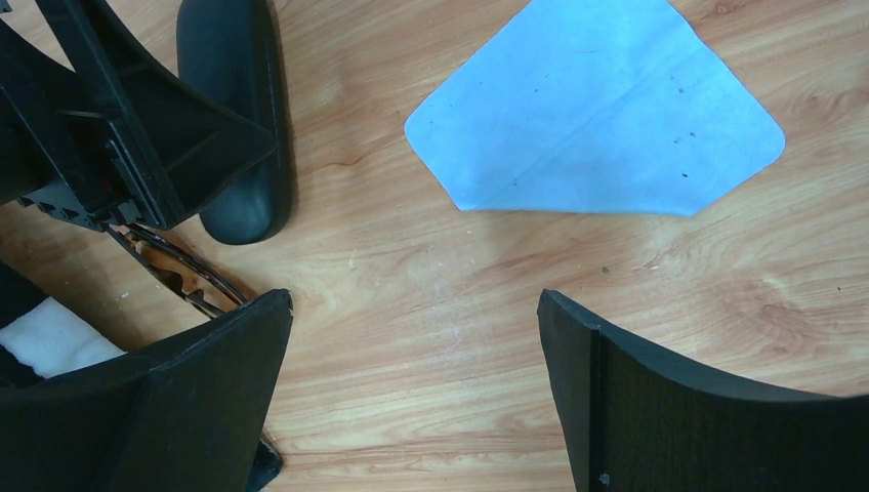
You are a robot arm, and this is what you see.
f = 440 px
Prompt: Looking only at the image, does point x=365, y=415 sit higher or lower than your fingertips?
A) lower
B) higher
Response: A)

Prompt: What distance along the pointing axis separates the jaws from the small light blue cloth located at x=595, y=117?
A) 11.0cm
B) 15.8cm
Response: A)

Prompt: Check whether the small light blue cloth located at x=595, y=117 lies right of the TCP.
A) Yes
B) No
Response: A)

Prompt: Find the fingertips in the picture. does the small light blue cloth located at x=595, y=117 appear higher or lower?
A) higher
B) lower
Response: A)

